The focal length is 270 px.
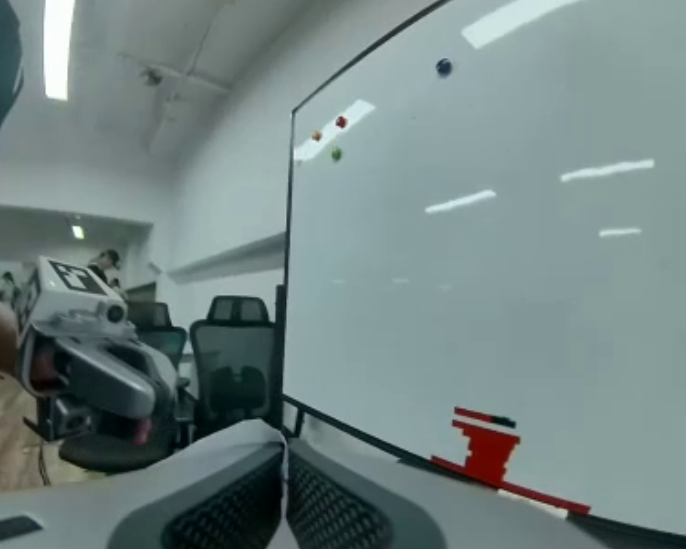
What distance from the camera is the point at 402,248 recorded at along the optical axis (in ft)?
1.688

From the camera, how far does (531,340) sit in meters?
0.342

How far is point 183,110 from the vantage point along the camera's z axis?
7.927 ft

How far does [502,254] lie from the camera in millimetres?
388

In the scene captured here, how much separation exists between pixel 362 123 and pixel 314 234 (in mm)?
290

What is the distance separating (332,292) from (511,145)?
17.48 inches

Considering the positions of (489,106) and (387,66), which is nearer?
(489,106)

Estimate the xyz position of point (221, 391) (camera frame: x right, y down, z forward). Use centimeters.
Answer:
(-65.1, 63.6, 131.6)

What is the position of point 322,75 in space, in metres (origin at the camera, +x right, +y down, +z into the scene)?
(-0.080, -1.135, 1.425)

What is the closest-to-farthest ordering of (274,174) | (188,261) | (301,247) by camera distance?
(301,247) → (274,174) → (188,261)

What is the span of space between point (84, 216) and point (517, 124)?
4088 millimetres

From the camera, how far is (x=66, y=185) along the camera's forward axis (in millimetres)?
2303

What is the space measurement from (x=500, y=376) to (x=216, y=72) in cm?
286.8

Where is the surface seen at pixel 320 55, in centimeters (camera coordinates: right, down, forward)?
(-8.6, -130.8, 144.8)

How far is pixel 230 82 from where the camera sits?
2191mm

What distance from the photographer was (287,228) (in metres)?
0.795

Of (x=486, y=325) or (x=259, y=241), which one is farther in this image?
(x=259, y=241)

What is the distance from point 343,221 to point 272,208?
3.572 feet

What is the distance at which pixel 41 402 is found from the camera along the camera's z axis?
0.383 feet

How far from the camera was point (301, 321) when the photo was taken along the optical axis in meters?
0.705

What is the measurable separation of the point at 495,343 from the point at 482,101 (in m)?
0.386

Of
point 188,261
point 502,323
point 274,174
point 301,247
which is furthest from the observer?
point 188,261

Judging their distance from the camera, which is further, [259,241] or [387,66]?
[259,241]
